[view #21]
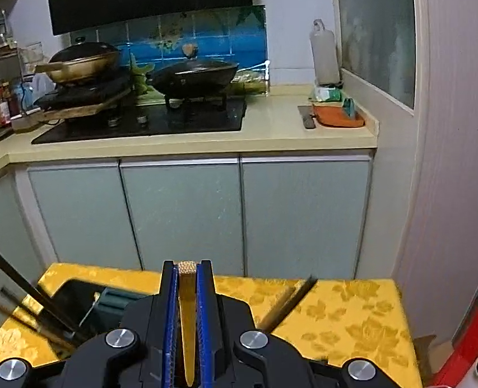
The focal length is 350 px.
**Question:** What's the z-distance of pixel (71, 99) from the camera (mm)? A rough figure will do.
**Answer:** 1036 millimetres.

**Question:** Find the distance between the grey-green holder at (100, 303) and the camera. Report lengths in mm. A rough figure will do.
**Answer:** 319 millimetres.

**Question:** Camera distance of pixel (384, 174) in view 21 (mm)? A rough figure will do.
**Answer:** 854 millimetres.

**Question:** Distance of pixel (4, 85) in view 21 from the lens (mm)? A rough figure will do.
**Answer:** 1246 millimetres.

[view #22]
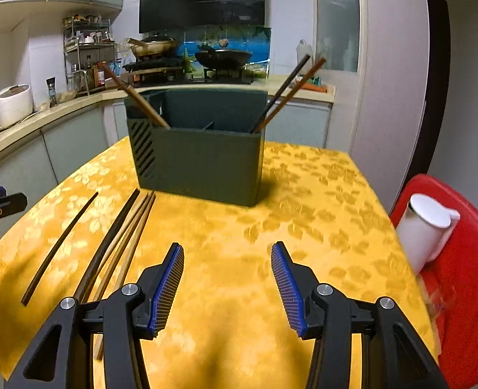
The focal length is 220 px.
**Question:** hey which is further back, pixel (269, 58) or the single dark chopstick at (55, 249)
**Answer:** Pixel (269, 58).

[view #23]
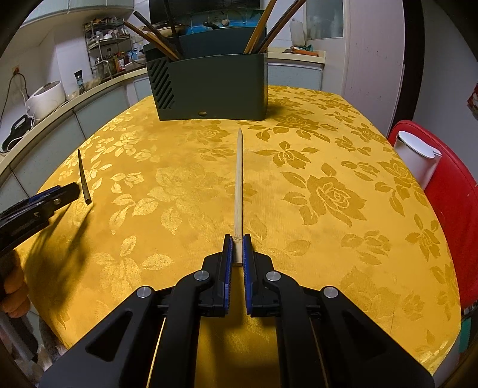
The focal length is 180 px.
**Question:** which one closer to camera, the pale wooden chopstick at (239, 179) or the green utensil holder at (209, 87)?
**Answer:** The pale wooden chopstick.

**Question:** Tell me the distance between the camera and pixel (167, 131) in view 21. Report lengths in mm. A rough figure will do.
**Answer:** 1016 millimetres.

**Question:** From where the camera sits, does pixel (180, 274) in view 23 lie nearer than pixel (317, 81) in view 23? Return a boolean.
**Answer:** True

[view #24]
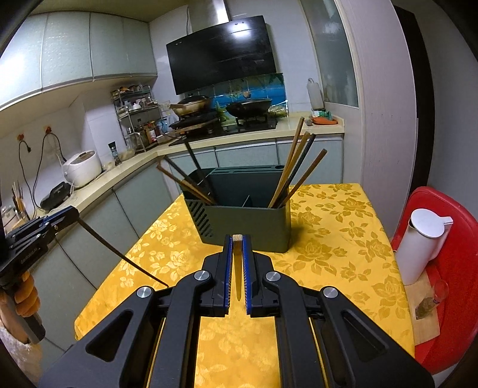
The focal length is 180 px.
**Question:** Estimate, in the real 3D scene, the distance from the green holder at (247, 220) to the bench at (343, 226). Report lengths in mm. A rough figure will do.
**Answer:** 234 millimetres.

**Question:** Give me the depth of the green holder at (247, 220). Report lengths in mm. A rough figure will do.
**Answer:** 343 millimetres.

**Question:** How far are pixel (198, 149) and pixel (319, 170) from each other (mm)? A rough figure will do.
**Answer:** 731 millimetres.

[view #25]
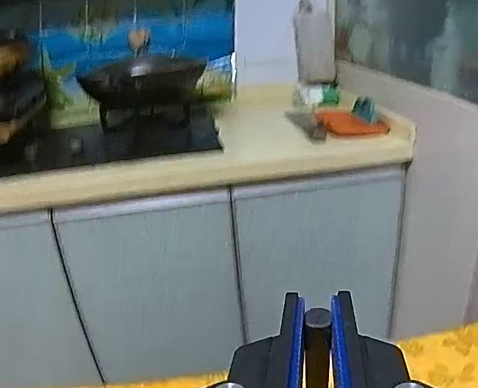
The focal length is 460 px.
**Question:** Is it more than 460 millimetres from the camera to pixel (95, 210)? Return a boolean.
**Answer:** True

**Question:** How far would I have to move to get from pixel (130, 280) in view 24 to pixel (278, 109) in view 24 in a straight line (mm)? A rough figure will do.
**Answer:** 1476 millimetres.

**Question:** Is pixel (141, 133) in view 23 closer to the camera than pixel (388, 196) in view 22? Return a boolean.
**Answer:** True

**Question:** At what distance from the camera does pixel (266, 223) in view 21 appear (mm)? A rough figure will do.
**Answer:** 1056 millimetres.

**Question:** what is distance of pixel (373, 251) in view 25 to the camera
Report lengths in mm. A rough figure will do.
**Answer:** 1008 millimetres.

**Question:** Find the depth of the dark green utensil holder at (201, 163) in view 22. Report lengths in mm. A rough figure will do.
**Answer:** 306 millimetres.

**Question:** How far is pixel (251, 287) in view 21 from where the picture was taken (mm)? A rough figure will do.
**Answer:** 568 millimetres.

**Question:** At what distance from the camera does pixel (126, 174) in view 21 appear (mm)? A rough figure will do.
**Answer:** 1008 millimetres.

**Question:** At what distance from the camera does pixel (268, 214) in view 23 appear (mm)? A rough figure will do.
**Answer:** 149 millimetres.

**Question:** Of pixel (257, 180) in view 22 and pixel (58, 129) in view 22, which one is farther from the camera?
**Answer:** Pixel (58, 129) in view 22.

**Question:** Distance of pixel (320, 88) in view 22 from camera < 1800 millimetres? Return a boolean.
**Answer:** True

